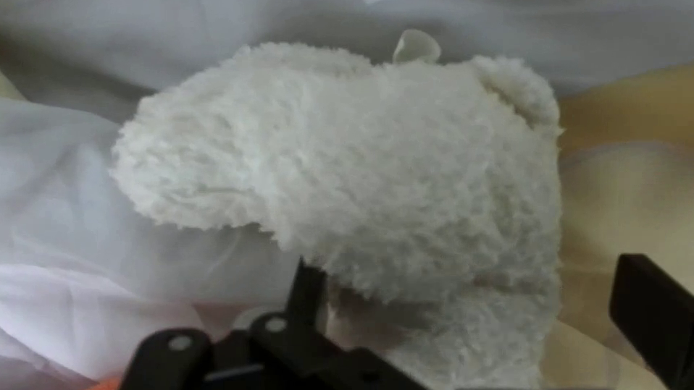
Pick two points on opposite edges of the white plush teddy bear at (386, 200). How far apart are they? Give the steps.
True size ≈ 11.3 cm
Opposite edges: (124, 127), (558, 249)
Size in the image = √((558 - 124)² + (249 - 127)²) = 451 px
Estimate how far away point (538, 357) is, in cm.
14.2
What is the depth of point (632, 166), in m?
0.174
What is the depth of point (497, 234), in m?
0.123
